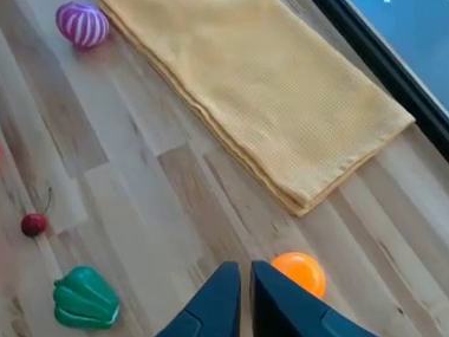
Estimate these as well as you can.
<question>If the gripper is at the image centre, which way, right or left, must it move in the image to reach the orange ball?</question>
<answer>right</answer>
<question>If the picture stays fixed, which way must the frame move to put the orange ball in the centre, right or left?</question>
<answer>right</answer>
